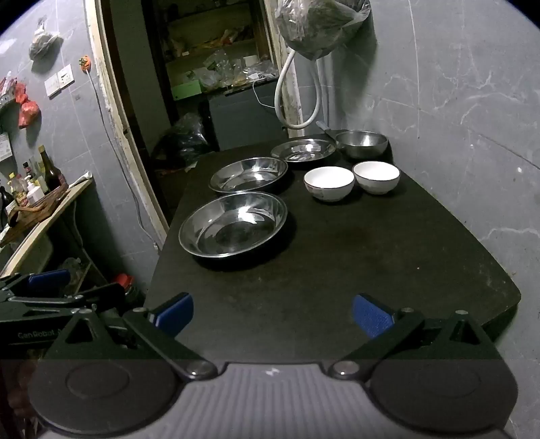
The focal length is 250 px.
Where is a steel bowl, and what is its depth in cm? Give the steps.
Pixel: (233, 224)
Endpoints: (180, 242), (286, 206)
Apparent size = sqrt((286 - 180)^2 + (242 - 206)^2) = 112 px
Physical size: about 16.6 cm
Depth = focal length * physical size / apparent size = 250 * 16.6 / 112 = 37.1 cm
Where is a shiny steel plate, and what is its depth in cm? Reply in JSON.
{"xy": [304, 150], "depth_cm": 61.7}
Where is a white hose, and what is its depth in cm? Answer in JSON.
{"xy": [291, 55], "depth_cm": 71.4}
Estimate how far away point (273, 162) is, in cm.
53.6
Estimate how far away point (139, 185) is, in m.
1.02
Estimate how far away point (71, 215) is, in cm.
88.2
